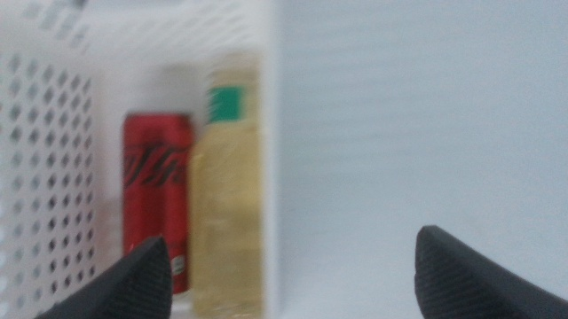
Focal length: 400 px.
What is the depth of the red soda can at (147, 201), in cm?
30.3
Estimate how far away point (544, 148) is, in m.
0.344
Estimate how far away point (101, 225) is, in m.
0.356
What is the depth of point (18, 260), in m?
0.264
